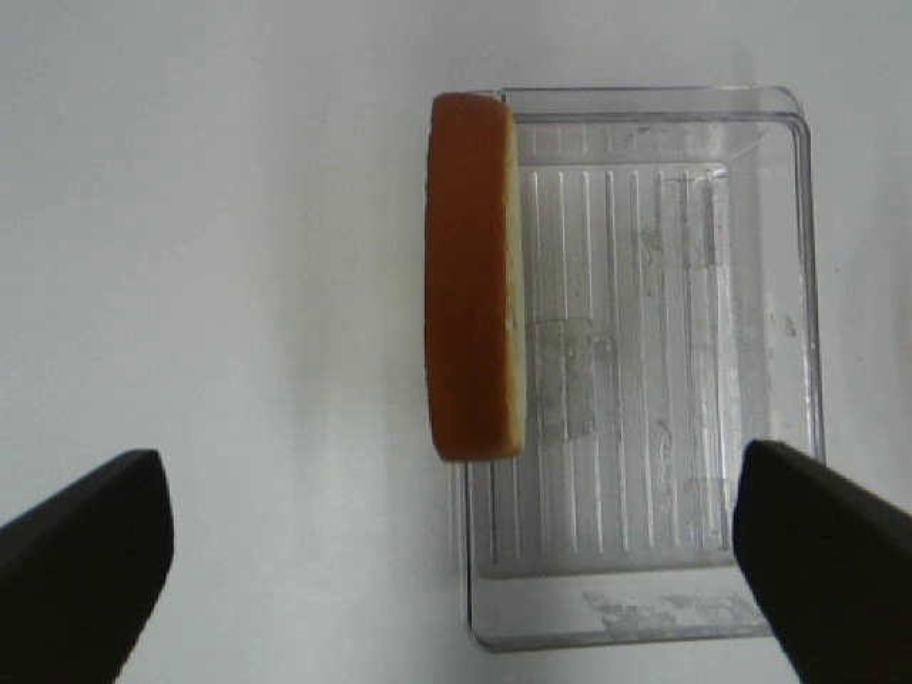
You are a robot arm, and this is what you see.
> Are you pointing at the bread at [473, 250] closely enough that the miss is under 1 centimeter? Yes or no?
No.
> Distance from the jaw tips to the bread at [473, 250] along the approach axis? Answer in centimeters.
5.6 centimeters.
